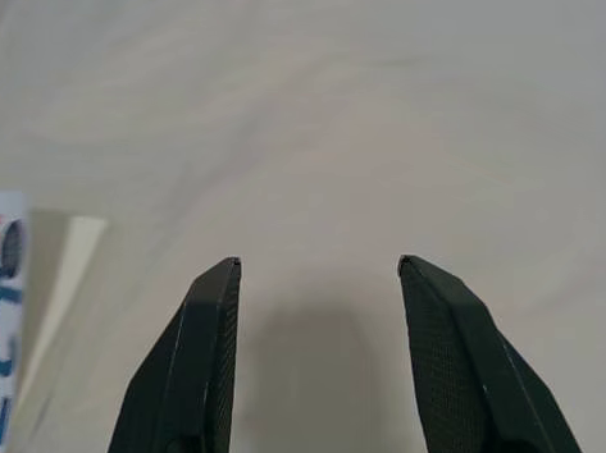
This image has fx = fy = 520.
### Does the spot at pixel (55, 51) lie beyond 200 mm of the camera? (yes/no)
Yes.

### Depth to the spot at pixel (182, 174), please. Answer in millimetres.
Roughly 308 mm.

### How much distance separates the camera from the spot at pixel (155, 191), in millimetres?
Roughly 310 mm.

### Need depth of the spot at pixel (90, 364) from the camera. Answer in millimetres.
Roughly 264 mm.

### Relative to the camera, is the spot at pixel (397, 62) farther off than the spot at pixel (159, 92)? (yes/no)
No.

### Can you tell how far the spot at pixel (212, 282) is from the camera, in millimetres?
Roughly 95 mm.

